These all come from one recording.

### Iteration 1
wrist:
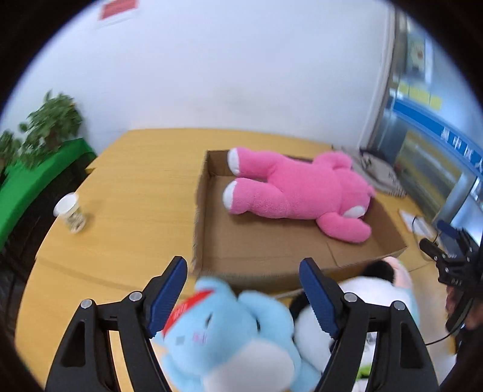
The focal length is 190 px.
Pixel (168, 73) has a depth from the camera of 0.597 m.

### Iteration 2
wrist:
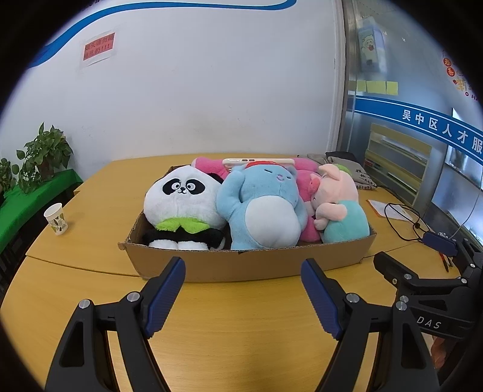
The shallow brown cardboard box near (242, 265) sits 0.263 m from the camera.
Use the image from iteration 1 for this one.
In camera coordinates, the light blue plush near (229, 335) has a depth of 0.136 m.
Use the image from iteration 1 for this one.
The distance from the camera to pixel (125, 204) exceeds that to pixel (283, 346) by 0.194 m.
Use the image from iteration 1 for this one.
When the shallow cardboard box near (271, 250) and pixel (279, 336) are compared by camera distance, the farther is the shallow cardboard box near (271, 250).
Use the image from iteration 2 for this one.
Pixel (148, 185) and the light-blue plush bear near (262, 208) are 0.491 m apart.
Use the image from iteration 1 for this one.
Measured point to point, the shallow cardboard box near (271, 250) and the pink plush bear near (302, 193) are 0.125 m apart.
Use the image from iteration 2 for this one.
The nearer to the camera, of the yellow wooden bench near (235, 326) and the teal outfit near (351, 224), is the yellow wooden bench.
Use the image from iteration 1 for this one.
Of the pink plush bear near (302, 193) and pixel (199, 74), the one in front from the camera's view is the pink plush bear near (302, 193).
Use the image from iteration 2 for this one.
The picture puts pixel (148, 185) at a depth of 0.597 m.
